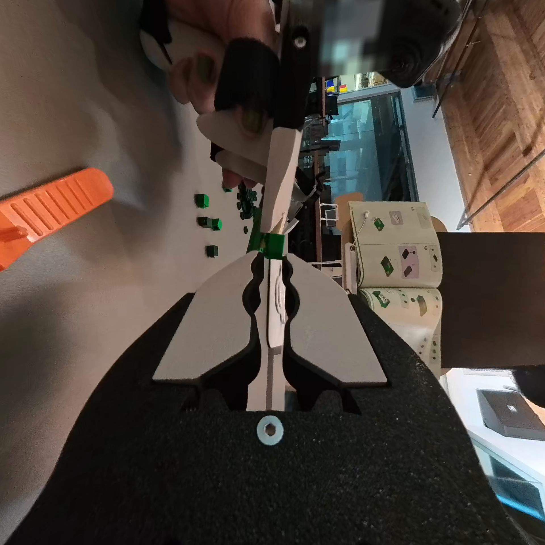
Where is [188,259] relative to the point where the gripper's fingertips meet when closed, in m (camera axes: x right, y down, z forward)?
(-0.070, -0.001, 0.047)

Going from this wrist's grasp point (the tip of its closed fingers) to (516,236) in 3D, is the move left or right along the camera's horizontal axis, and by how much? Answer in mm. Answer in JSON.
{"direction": "right", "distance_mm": 537}

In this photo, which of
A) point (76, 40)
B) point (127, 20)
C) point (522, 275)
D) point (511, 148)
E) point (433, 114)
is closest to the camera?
point (76, 40)

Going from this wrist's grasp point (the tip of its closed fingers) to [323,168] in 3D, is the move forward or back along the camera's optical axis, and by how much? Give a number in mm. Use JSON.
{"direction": "forward", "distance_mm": 4700}

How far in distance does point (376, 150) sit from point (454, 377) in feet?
13.847

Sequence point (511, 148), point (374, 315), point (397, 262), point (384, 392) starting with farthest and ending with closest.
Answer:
1. point (511, 148)
2. point (397, 262)
3. point (374, 315)
4. point (384, 392)

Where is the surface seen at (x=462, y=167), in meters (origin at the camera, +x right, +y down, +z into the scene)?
(3.252, -1.804, 3.912)

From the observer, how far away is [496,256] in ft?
1.624

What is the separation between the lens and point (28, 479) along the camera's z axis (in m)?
0.086

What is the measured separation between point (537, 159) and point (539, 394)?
2408 mm

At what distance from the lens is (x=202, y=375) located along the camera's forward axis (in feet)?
0.209

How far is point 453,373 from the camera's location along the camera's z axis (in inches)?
125.22

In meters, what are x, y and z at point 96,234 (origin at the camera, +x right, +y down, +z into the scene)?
(-0.088, -0.019, 0.114)

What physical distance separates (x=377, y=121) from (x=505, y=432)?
5506 mm

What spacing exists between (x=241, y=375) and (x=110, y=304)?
0.302ft

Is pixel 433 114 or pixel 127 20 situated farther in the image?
pixel 433 114

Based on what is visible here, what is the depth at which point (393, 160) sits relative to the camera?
177.28 inches

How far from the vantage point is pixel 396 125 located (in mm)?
4688

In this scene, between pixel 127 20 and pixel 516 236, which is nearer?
pixel 127 20

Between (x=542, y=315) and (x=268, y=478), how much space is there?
28.94 inches

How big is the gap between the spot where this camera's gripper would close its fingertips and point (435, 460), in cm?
11.2

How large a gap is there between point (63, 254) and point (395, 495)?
13.6 centimetres

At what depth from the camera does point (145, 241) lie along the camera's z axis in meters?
0.145

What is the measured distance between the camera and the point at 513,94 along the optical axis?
279.6cm

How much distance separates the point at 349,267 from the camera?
1.526ft

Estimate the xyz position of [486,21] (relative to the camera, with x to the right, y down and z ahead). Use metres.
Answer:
(3.009, -3.523, 3.208)

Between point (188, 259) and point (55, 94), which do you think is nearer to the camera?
point (55, 94)
